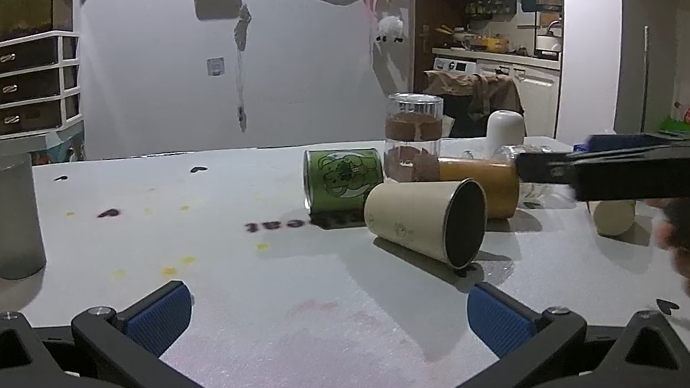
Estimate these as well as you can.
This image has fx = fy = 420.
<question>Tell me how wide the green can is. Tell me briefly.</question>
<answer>Something like 8.7 cm.</answer>
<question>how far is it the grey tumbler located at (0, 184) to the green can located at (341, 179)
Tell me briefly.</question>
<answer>Estimated: 35.0 cm.</answer>
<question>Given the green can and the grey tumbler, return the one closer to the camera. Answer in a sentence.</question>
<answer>The closer one is the grey tumbler.</answer>
